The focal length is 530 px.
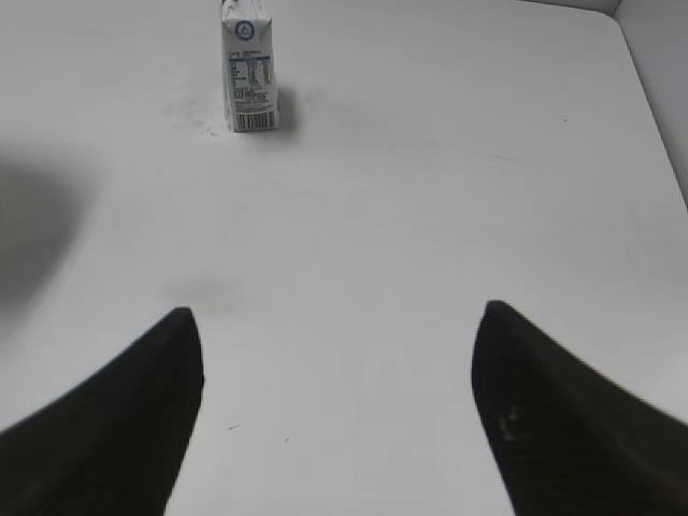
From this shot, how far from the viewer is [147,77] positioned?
1.646ft

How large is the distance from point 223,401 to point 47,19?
0.475 m

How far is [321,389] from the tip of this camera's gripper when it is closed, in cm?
20.3

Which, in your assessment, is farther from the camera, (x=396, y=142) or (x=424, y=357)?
(x=396, y=142)

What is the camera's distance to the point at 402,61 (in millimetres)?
544

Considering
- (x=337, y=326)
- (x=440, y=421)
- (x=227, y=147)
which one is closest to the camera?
(x=440, y=421)

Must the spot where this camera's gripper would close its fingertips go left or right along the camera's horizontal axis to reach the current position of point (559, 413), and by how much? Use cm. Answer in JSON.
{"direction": "right", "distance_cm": 3.4}

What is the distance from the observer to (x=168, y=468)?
10.0 cm

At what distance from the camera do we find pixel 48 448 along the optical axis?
6.8 centimetres

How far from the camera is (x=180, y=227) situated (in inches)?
15.25

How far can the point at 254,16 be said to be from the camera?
38.7 centimetres

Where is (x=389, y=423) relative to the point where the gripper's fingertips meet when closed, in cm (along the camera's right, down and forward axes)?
(2.6, 8.0, 18.2)

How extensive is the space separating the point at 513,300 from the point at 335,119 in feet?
0.742

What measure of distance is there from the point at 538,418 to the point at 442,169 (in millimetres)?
367

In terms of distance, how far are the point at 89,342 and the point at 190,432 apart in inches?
9.64

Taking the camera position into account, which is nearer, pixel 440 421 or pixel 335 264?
pixel 440 421

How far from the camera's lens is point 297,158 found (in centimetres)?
44.2

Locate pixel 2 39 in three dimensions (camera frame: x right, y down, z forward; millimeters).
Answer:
(-343, -199, 529)

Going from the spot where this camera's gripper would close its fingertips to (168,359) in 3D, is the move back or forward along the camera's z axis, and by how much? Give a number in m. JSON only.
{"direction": "back", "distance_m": 0.024}

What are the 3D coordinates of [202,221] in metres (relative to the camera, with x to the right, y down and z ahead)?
(-0.107, -0.012, 0.392)

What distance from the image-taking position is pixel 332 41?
56.1cm

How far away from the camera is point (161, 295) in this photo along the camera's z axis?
349 millimetres

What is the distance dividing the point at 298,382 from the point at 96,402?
0.800 feet

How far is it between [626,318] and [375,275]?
17.1 centimetres

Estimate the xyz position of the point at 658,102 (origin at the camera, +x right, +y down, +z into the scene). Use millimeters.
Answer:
(309, -134, 526)

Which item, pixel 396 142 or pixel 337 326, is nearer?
pixel 337 326

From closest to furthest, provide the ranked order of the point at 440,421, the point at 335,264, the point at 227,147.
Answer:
the point at 440,421 < the point at 335,264 < the point at 227,147
